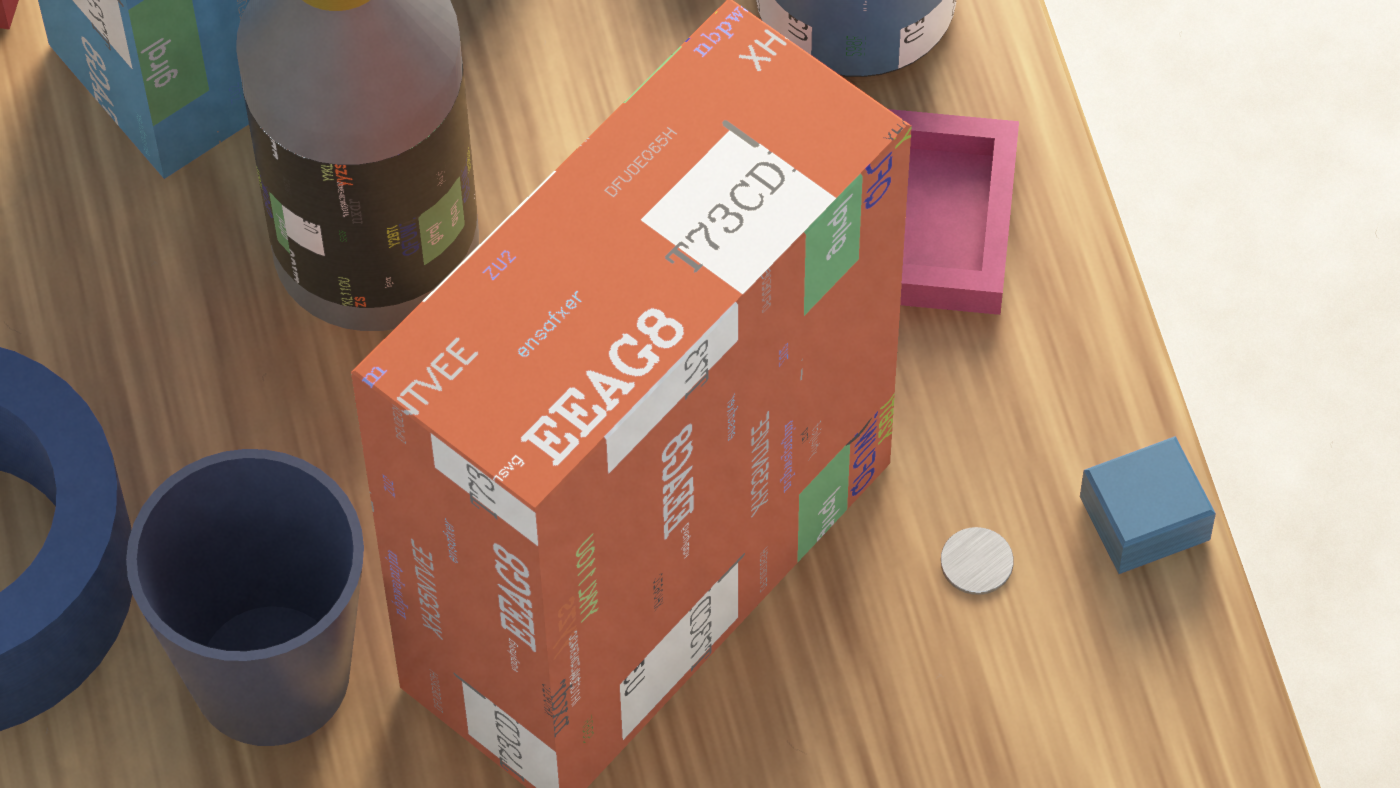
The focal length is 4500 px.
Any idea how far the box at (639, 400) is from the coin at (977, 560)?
My estimate is 0.7 ft.

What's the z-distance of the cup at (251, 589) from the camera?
4.5 ft, roughly.

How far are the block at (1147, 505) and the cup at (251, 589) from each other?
That's roughly 0.9 ft.

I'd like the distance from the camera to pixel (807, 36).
Approximately 4.8 ft.

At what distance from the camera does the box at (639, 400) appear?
Maybe 3.9 ft.

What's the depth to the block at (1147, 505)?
Somewhere near 4.5 ft.

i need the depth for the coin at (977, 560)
Maybe 4.5 ft.

